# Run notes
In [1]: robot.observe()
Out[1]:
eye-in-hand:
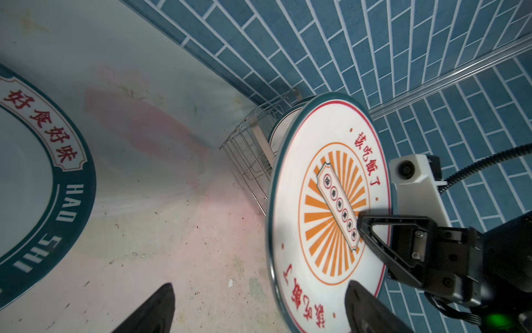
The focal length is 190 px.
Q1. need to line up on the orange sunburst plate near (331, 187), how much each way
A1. Jog 0.060 m right and 0.016 m up.

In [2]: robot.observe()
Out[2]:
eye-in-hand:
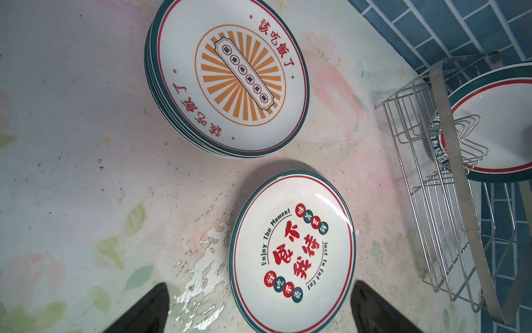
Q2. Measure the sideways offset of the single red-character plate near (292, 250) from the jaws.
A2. 0.050 m right to line up with the single red-character plate near (292, 250).

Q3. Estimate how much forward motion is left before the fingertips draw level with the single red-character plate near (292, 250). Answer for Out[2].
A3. Something like 0.133 m.

